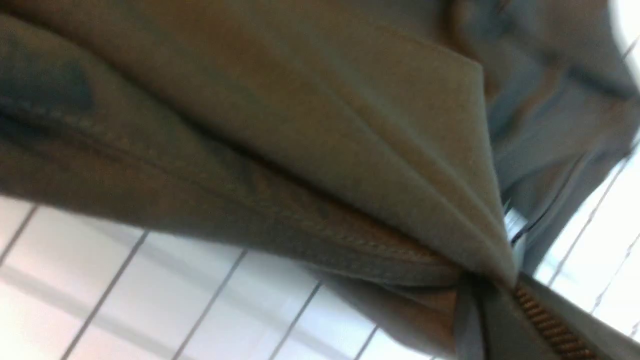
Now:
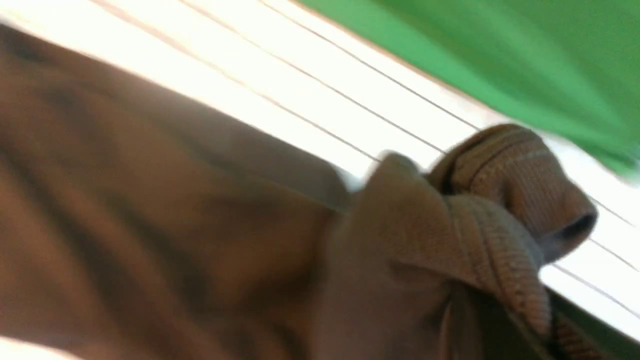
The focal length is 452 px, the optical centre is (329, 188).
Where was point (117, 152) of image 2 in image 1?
out of view
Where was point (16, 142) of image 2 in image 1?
out of view
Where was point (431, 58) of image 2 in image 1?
out of view
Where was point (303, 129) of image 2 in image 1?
out of view
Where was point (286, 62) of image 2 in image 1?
out of view
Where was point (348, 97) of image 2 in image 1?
out of view
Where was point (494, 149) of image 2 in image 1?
moved
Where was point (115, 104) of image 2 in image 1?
out of view
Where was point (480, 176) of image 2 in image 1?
moved
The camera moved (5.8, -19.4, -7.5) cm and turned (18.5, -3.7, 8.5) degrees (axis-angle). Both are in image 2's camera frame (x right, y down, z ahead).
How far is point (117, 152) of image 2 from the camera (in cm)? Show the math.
Match in image 1: out of view, so can't triangulate
Depth ≈ 33.0 cm
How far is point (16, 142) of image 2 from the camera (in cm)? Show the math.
Match in image 1: out of view, so can't triangulate
Depth ≈ 32.3 cm
